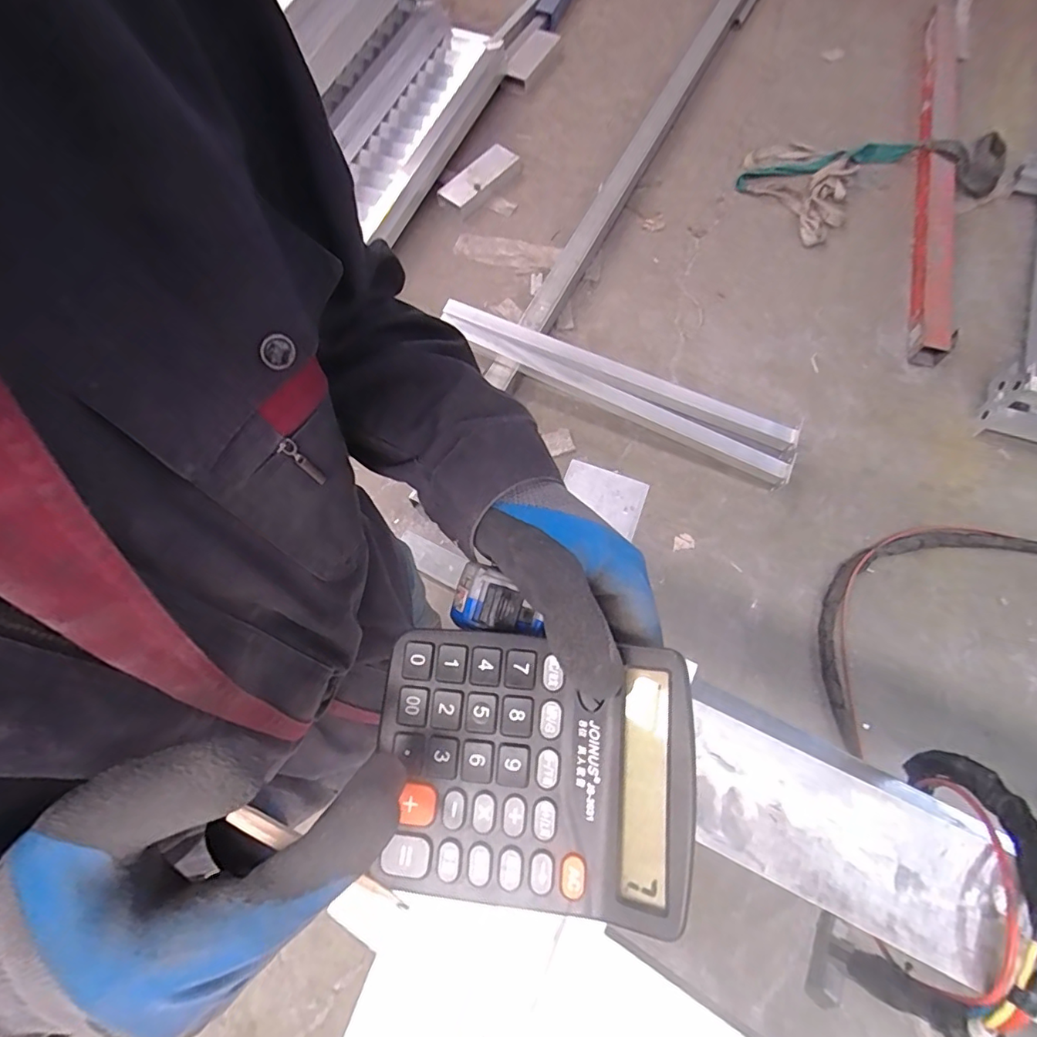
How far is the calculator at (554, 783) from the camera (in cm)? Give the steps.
Endpoints: (378, 744), (695, 744)
Physical size: about 14.3 cm
Size in pixels = 695 - 378 = 317 px
Focal length: about 530 px
Distance = focal length * physical size / size in pixels = 530 * 14.3 / 317 = 23.9 cm
